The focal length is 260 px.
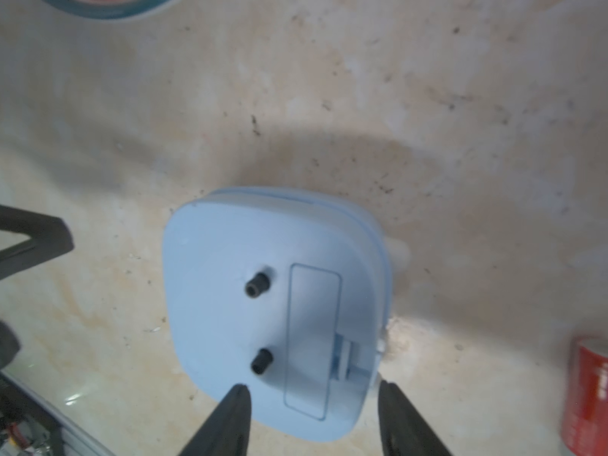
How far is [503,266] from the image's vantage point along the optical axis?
9.3 centimetres

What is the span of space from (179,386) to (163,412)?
4.4cm

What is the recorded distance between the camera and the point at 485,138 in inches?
3.43

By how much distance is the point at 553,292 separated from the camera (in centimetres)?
8.8

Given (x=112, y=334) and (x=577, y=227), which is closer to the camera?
(x=577, y=227)

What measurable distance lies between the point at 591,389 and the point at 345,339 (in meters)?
0.088

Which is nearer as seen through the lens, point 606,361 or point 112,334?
point 606,361

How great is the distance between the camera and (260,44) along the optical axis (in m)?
0.110

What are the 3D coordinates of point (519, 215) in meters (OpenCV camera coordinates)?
(0.077, -0.004, 0.088)

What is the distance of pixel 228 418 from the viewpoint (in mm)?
72

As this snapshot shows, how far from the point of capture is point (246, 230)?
0.086 metres

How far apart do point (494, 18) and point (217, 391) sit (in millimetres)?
165

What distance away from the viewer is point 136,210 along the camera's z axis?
16.5 cm

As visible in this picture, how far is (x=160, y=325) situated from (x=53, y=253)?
7.8cm

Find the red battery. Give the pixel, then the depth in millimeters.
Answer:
(595,394), 81 millimeters

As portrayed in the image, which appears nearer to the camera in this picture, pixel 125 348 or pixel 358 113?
pixel 358 113

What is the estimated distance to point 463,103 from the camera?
0.087 meters

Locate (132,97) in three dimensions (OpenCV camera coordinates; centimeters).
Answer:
(-9.1, -6.4, 14.3)
